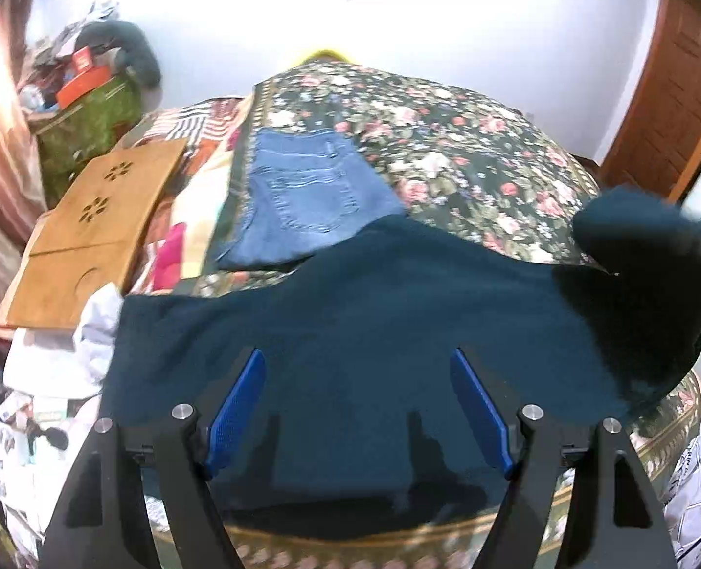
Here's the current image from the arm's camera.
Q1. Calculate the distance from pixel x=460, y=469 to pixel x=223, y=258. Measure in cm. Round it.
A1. Approximately 32 centimetres.

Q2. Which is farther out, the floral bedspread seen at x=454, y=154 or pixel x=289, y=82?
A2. Pixel x=289, y=82 is further.

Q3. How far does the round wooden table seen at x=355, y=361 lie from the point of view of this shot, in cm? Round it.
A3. No round wooden table in view, so I can't say.

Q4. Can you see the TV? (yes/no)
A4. No.

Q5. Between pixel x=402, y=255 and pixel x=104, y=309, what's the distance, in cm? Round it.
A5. Roughly 39 centimetres in a straight line.

